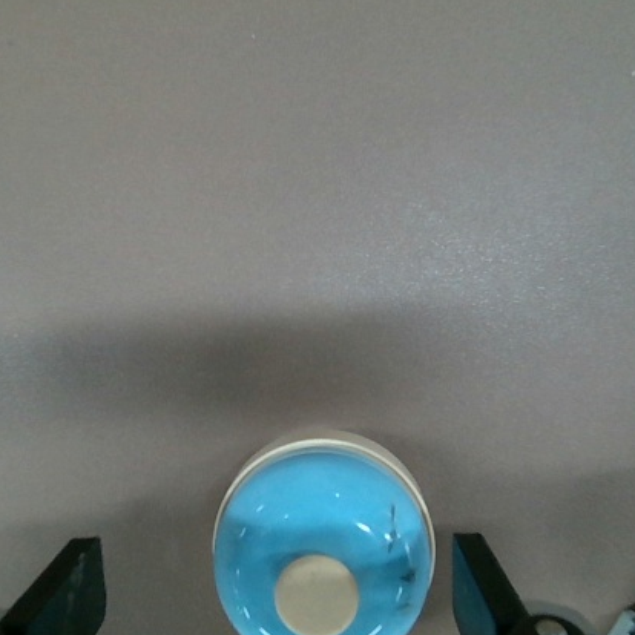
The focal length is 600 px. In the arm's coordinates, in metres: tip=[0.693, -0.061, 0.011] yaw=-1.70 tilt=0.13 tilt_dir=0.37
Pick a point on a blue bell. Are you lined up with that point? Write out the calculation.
Blue bell: at (325, 560)
Spot straight below the gripper: (277, 546)
Gap right in the image ≈ 0.014 m
Gap up in the image ≈ 0.006 m, ignoring height (the point only appears below the landing spot because of the viewpoint)
Image right, in the arm's axes = (cos(yaw), sin(yaw)) = (cos(-1.70), sin(-1.70)) = (-0.129, -0.992)
Image up, in the arm's axes = (-sin(yaw), cos(yaw)) = (0.992, -0.129)
Move = gap right × image right + gap up × image up = 0.014 × (-0.129, -0.992) + 0.006 × (0.992, -0.129) = (0.004, -0.015) m
Goal = tip + move = (0.693, -0.061) + (0.004, -0.015) = (0.697, -0.076) m
Length of the move = √(0.004² + (-0.015)²) = 0.016 m
Lined up (within 0.02 m)? 0.016 < 0.02, so yes
